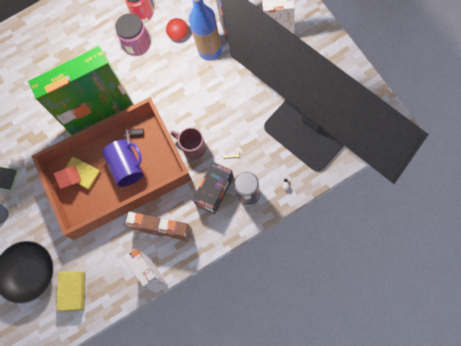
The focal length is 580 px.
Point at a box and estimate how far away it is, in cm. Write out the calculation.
Location: (213, 187)
Endpoints: (203, 208), (224, 166)
Span in the image = sqrt((224 - 203)^2 + (208 - 166)^2) = 47 px
Actual span: about 12.9 cm
Depth = focal length * actual span / span in the image = 580 * 12.9 / 47 = 159.2 cm
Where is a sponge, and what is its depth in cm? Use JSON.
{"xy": [85, 173], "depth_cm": 167.0}
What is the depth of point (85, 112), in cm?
161.1
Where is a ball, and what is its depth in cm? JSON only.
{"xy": [17, 161], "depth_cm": 168.9}
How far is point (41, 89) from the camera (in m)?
1.444
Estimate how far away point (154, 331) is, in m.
2.313
